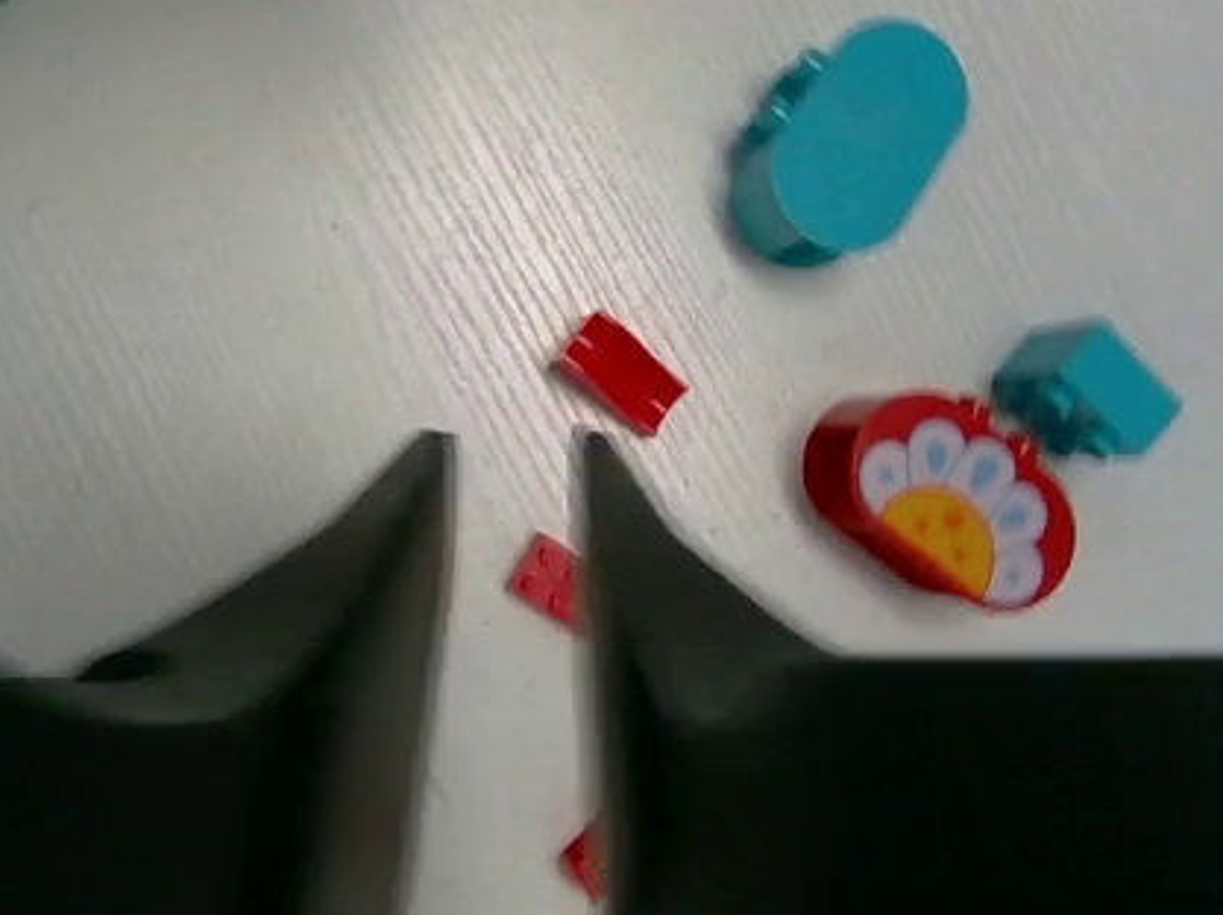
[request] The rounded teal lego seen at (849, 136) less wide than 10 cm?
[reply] Yes
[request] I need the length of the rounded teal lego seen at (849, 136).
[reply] Along its longest axis, the rounded teal lego seen at (849, 136) measures 6.8 cm.
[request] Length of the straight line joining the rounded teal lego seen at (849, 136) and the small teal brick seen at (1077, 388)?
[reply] In the real scene, the rounded teal lego seen at (849, 136) and the small teal brick seen at (1077, 388) are separated by 8.5 cm, point to point.
